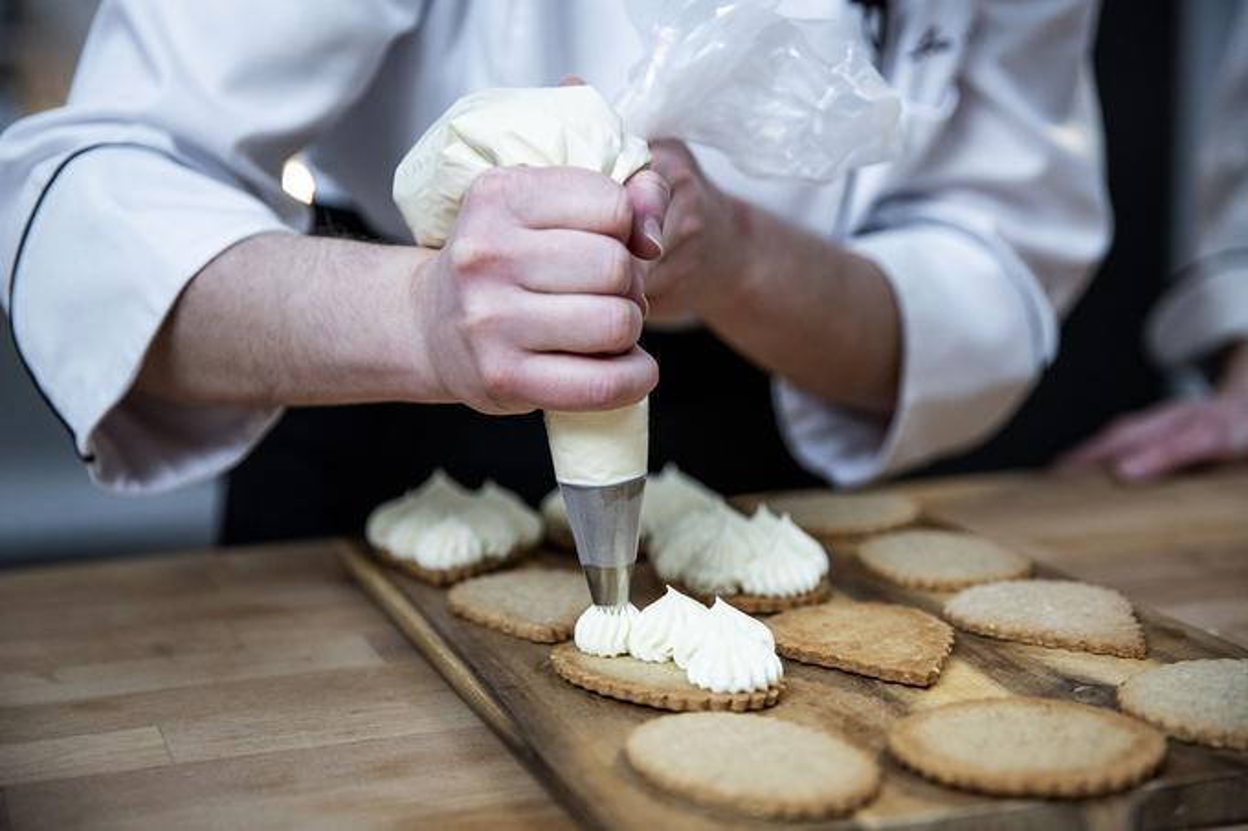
**Question:** depth of the white cuff at (x=123, y=305)
Answer in metres.
**Answer:** around 0.807 meters

**Question:** Who is nearer to the camera, the round shortbread cookie at (x=1028, y=749) or the cream swirl on cookie at (x=452, y=523)?
**Answer:** the round shortbread cookie

**Question:** Let me know the depth of the piped cream rosette at (x=687, y=641). Answer in metres.
**Answer:** around 0.733 meters

**Question:** depth from camera for the spot at (x=670, y=85)
Answer in metres.
**Answer:** around 0.770 meters

**Question:** Guess how far the spot at (x=639, y=208) is from the lens. Answer in metres.
**Answer:** around 0.718 meters

**Question:** Find the depth of the spot at (x=1098, y=648). Answer in metres.
**Answer:** around 0.753 meters

**Question:** The spot at (x=83, y=373): less than 2 meters from camera?
**Answer:** yes

